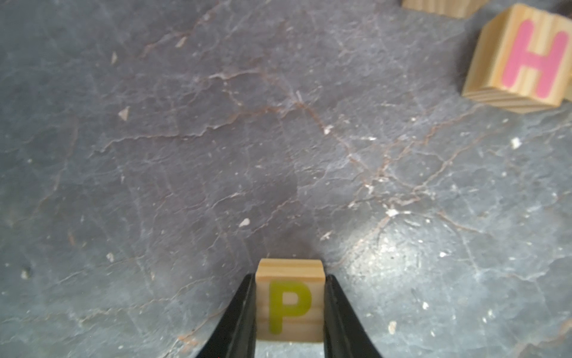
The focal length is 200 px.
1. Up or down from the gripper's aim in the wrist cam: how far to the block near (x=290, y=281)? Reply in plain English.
Nudge it 0.4 inches up.
